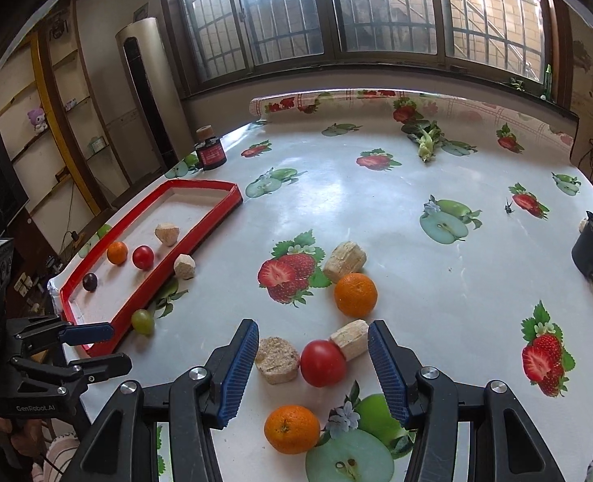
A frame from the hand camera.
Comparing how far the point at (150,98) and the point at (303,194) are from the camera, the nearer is the point at (303,194).
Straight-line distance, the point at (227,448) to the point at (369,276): 7.5 in.
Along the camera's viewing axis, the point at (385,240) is 9.8 in out.
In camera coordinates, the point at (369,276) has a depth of 8.7 in.
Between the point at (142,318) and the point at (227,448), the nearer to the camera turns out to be the point at (227,448).
